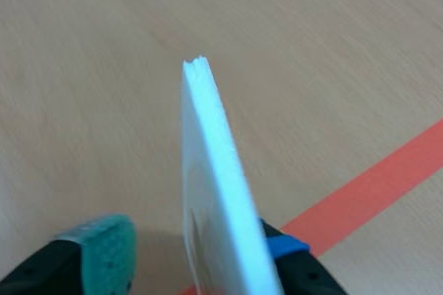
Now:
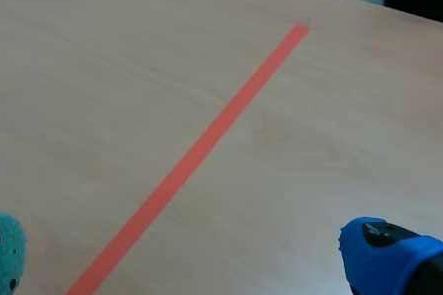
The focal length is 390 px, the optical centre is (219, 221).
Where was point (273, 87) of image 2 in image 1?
out of view
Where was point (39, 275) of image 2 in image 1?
hidden
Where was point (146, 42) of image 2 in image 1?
out of view
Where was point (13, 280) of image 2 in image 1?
on the gripper
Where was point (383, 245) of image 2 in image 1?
on the gripper
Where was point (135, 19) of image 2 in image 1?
out of view
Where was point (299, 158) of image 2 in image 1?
out of view
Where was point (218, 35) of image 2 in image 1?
out of view
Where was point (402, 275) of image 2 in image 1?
on the gripper
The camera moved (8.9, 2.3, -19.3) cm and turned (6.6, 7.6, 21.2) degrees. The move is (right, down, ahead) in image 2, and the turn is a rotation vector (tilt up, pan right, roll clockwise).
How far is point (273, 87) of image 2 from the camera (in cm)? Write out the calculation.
In image 1: out of view, so can't triangulate
Depth ≈ 46.1 cm
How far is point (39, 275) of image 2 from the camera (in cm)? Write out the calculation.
In image 1: hidden, so can't triangulate
Depth ≈ 34.9 cm
